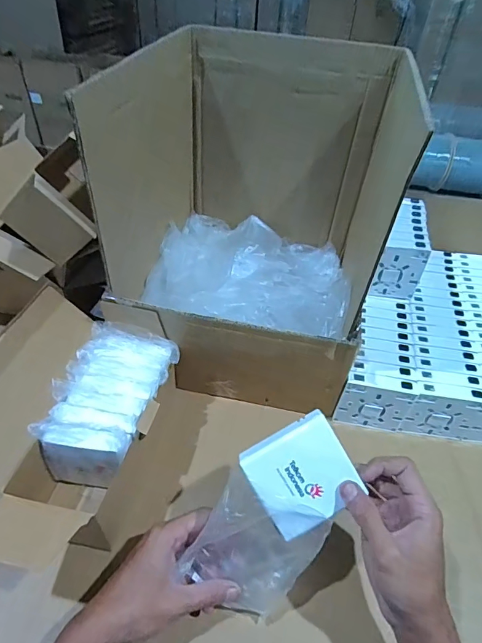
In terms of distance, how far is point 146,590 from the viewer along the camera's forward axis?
0.34 m

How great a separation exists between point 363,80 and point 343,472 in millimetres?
490

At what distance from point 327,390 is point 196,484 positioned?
0.669ft

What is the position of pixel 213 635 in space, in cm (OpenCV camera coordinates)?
(-2.6, 29.1, 37.8)

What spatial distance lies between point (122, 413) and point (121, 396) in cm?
1.9

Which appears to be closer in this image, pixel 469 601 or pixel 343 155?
pixel 469 601

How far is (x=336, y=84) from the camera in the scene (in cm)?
54.8

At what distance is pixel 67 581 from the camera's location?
1.313 ft

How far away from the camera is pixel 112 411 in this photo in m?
0.43

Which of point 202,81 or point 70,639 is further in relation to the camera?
point 202,81

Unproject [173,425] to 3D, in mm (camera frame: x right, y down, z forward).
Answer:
(-87, 134, 524)

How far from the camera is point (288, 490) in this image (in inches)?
14.01

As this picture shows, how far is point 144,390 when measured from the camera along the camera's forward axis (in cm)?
45.8

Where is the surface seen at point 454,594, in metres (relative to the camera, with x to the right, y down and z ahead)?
(0.218, 0.280, 0.418)

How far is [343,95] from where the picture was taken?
1.817 feet

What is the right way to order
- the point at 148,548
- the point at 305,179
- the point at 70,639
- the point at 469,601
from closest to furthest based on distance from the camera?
the point at 70,639 < the point at 148,548 < the point at 469,601 < the point at 305,179

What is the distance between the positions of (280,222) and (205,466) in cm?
41.2

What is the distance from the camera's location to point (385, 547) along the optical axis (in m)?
0.32

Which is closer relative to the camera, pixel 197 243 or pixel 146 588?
pixel 146 588

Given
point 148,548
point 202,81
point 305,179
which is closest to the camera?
point 148,548

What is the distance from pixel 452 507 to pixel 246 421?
264 millimetres

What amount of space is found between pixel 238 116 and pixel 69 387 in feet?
1.46

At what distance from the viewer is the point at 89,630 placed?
32.0 cm
